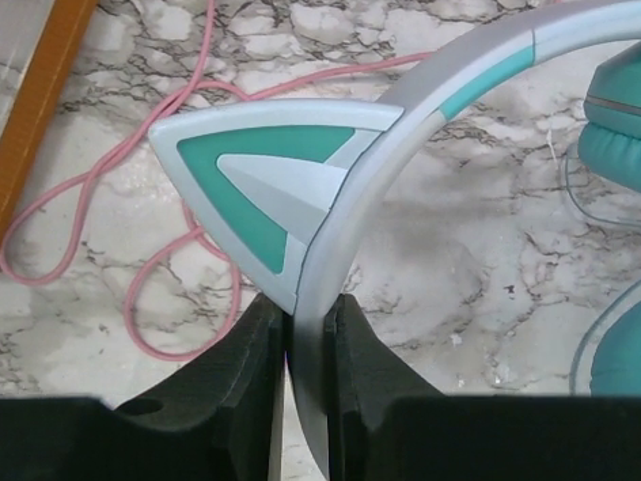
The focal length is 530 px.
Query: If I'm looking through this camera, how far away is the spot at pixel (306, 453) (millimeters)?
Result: 337 millimeters
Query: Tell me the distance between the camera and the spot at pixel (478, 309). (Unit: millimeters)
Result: 334 millimeters
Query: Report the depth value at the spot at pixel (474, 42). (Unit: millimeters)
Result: 113 millimeters
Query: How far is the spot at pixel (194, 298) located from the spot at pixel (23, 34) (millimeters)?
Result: 192 millimeters
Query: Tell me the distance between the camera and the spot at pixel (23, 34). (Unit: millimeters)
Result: 325 millimeters
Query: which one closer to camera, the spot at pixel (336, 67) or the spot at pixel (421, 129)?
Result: the spot at pixel (421, 129)
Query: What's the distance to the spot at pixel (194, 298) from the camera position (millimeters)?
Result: 334 millimeters
